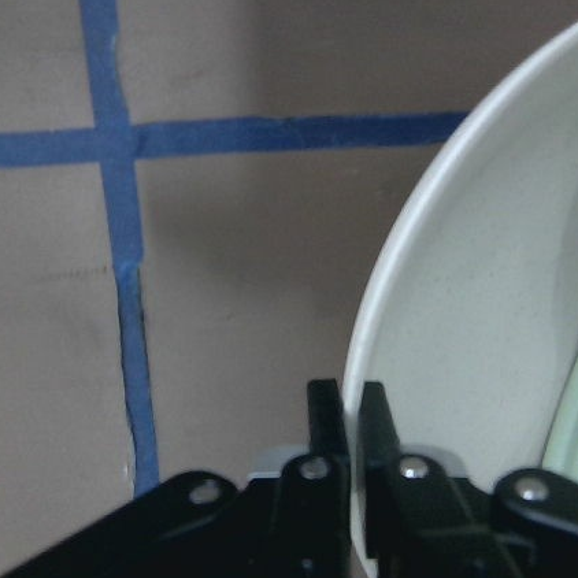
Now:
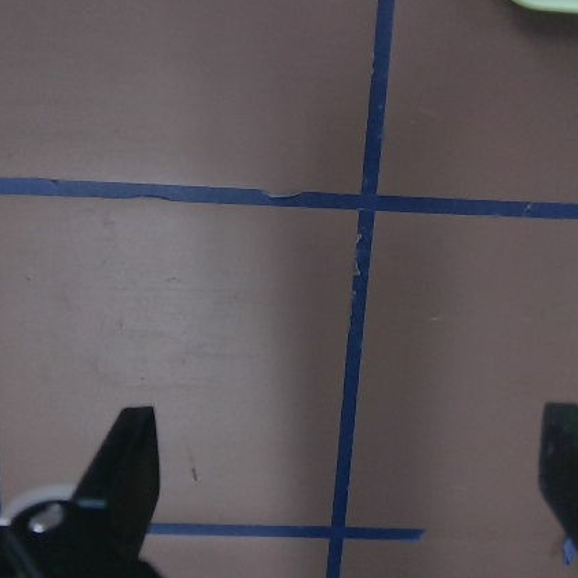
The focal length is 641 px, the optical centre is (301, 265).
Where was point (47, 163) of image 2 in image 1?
[273, 86]
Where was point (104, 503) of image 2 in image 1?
on the gripper
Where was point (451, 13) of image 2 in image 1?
out of view
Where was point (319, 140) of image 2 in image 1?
out of view
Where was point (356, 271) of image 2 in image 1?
out of view
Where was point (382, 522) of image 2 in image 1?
out of view
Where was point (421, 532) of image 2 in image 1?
out of view
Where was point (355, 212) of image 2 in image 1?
out of view
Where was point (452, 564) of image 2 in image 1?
out of view
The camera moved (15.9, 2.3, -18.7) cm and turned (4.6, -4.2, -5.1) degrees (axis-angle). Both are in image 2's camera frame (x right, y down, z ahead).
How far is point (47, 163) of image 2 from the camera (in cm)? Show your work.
Match in image 1: (273, 86)
Lens distortion: small
With the camera's turn undone = (273, 86) rotated by (-4.6, 4.2, 5.1) degrees = (334, 141)
Shift in x = 334 − 47 = 287 px
Pixels from centre = 334 − 301 = 33 px
Depth = (focal length × move right − pixels from centre × move ahead) / shift = (641 × 15.9 − 33 × (-18.7)) / 287 = (10191.9 − (-617.1)) / 287 = 10809 / 287 = 37.7 cm
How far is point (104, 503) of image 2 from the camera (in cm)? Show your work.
Match in image 1: it moves with the camera, so can't triangulate
Depth by eye ≈ 10.8 cm
